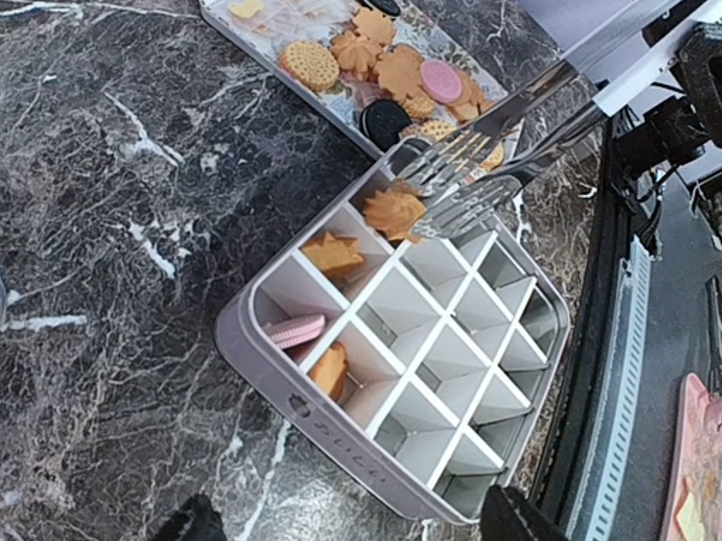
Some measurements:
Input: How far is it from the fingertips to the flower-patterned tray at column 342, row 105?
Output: 13 inches.
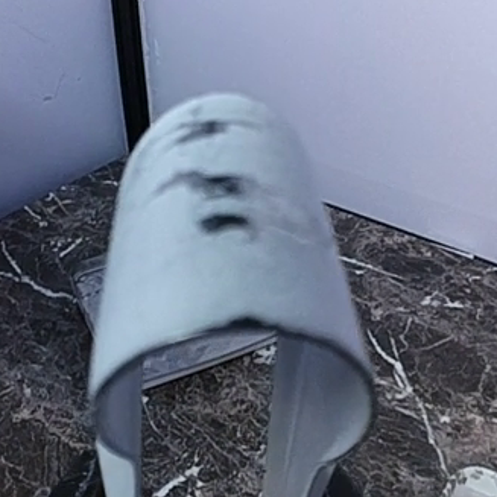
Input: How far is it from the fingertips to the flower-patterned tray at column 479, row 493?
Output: 12 inches.
